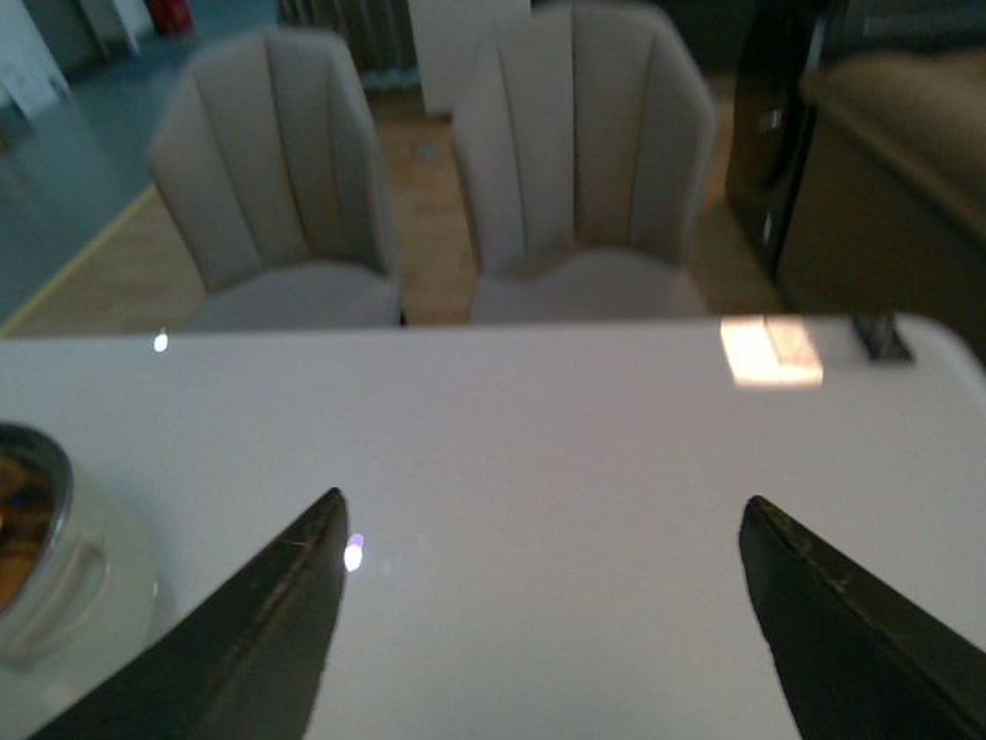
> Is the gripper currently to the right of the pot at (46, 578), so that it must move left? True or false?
True
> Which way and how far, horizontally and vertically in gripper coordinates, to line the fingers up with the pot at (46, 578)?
26.9 centimetres left / 21.0 centimetres down
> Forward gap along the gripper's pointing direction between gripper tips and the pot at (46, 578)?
Approx. 17.1 centimetres
